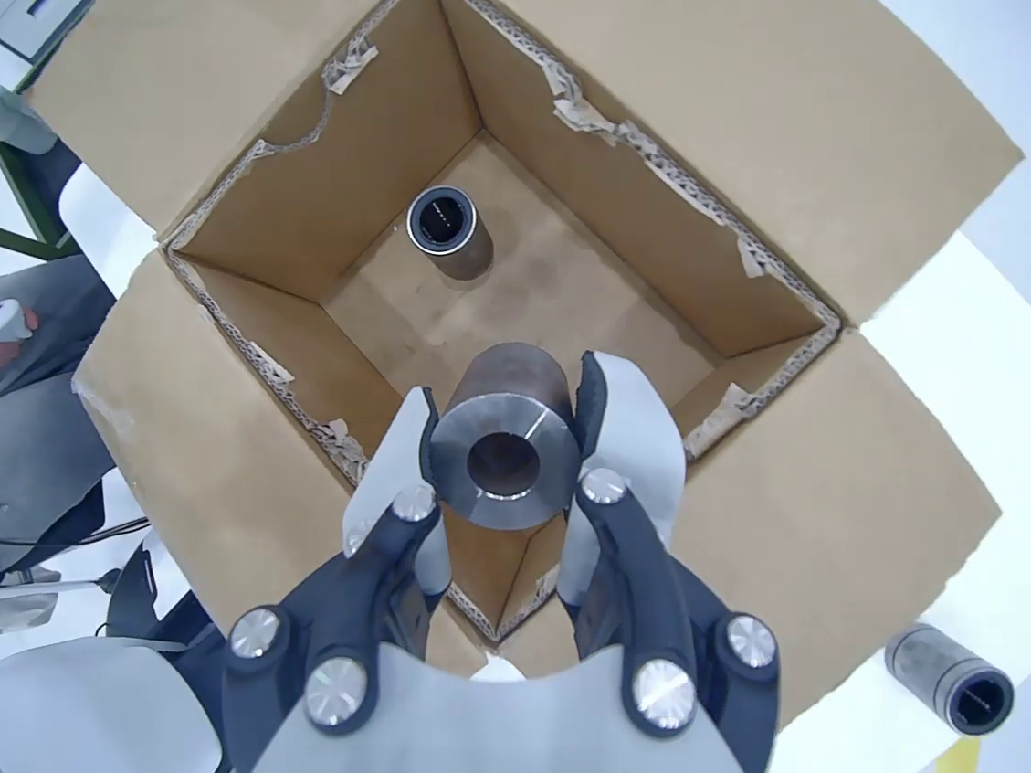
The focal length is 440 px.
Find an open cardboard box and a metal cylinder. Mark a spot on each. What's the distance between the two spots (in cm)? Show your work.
Open cardboard box: at (386, 155), depth ≈ 32.1 cm
Metal cylinder: at (507, 464), depth ≈ 10.4 cm
Gap across the image ≈ 21.6 cm
Depth gap = 32.1 - 10.4 = 21.7 cm
Distance = √(gap across the image² + depth gap²) = √(21.6² + 21.7²) = 30.6 cm
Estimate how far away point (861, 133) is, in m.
0.188
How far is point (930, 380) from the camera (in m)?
0.321
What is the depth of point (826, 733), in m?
0.327
